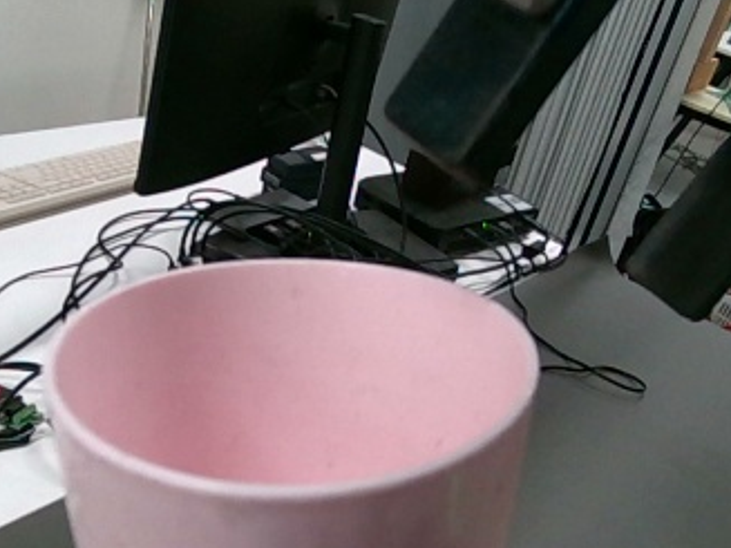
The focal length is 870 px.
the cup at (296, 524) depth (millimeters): 88
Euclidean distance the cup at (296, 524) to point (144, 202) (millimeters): 1190
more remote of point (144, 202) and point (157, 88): point (144, 202)
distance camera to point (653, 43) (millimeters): 1239
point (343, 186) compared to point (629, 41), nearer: point (343, 186)
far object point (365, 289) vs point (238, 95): point (238, 95)
